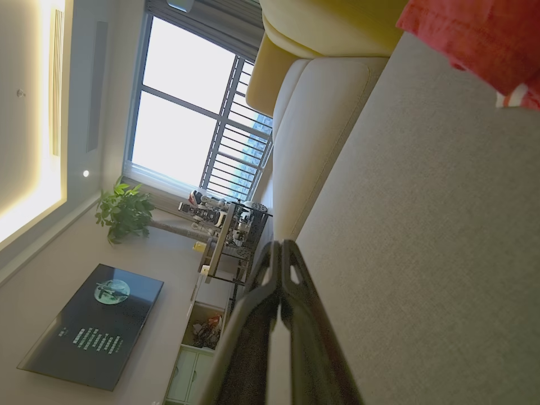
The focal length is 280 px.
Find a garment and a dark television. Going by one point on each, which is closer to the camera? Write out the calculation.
Garment: pixel (502, 45), depth: about 15.0 cm
Dark television: pixel (90, 326), depth: about 250.0 cm
Compare the depths: 15.0 < 250.0
Closer to the camera: garment
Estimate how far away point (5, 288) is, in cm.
257.9
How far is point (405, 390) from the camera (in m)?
0.172
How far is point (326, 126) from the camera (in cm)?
68.3
